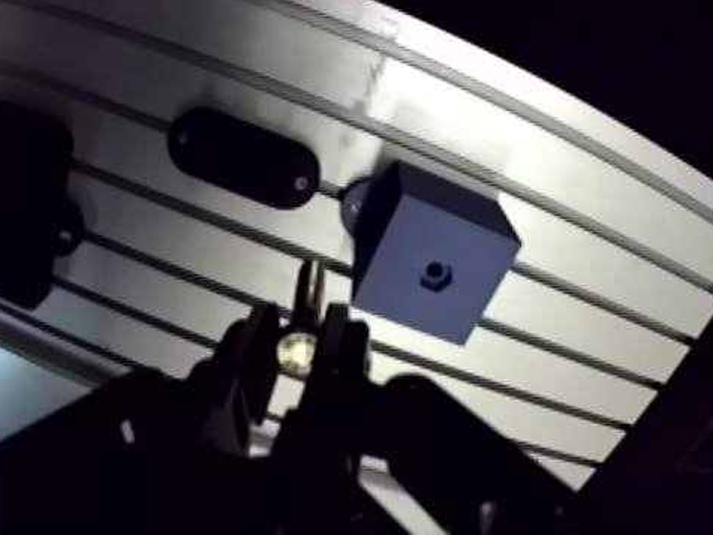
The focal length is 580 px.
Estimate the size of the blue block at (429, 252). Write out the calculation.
Real size ~ 9.1 cm
Opposite edges: (400, 323), (457, 186)
Apparent size = sqrt((457 - 400)**2 + (323 - 186)**2) = 148 px
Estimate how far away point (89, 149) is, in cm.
34.9
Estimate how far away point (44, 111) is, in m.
0.334
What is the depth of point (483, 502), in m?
0.097
